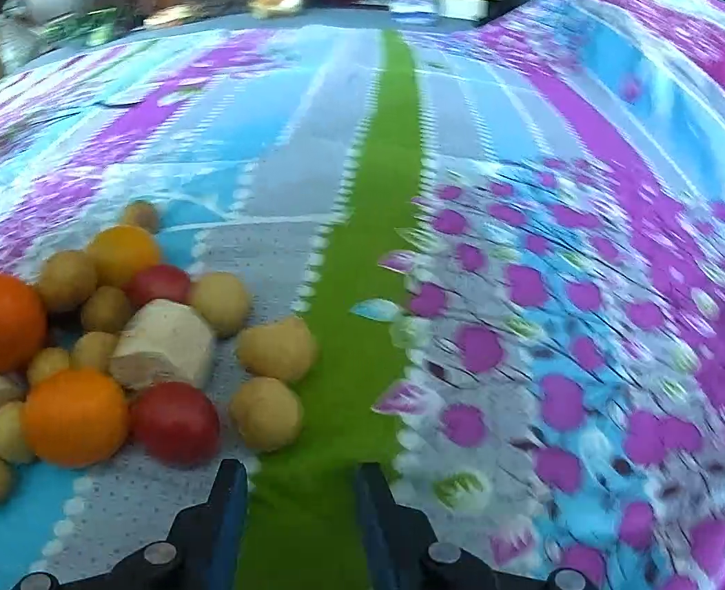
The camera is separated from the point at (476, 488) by 11.7 cm.
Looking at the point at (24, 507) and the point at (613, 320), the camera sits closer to the point at (24, 507).
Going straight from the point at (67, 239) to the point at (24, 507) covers 16.3 cm.
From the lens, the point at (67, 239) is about 20.6 cm away.
